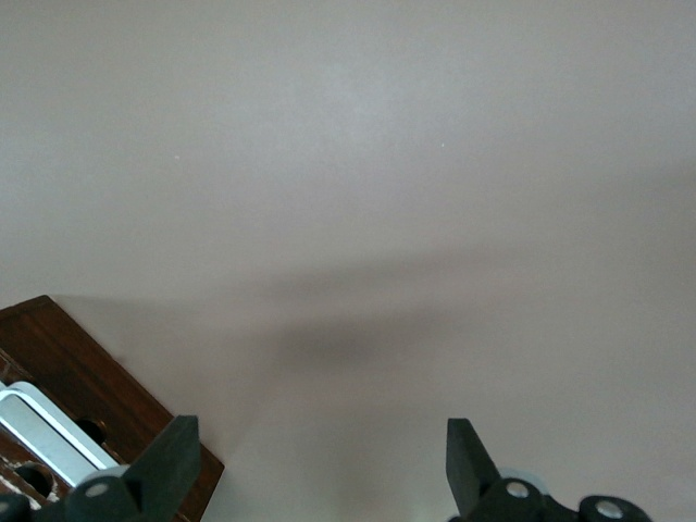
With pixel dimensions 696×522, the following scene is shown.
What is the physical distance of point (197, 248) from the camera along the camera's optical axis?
56.0cm

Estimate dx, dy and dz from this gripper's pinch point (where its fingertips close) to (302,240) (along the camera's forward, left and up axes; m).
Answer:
(0.394, 0.051, 0.087)

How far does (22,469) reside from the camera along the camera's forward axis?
0.405m

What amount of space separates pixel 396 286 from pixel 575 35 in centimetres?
37.0

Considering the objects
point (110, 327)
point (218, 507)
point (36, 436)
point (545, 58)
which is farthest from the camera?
point (218, 507)

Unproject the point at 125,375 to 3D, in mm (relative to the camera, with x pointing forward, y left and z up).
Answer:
(572, 307, -148)

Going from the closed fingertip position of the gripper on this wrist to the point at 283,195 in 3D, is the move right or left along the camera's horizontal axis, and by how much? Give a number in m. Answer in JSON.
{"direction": "left", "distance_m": 0.075}

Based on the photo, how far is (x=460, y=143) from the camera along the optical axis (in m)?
0.524

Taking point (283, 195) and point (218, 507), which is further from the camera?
point (218, 507)

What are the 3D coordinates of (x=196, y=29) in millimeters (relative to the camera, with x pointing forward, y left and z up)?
(495, 183, 280)

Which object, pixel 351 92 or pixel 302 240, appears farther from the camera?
pixel 302 240

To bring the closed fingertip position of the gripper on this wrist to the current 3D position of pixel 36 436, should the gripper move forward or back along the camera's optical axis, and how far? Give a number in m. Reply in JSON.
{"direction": "forward", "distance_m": 0.256}

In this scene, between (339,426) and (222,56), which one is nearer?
(222,56)

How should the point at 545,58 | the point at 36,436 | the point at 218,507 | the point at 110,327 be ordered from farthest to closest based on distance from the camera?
the point at 218,507 > the point at 110,327 > the point at 545,58 > the point at 36,436

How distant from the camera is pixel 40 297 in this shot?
0.554 metres

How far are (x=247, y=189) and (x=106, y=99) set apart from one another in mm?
201

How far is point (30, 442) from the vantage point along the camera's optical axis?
0.413 meters

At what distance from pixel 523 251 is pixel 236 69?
0.430 m

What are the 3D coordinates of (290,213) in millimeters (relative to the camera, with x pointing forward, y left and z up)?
(548, 78, 69)

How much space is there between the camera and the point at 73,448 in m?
0.441

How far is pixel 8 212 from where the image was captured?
0.551m

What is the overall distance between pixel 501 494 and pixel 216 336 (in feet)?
1.768

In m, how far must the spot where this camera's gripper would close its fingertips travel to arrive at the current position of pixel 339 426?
0.500

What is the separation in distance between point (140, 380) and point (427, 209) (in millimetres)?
474

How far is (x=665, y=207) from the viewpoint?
21.31 inches

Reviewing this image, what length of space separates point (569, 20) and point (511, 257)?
0.941ft

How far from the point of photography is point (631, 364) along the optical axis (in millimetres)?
598
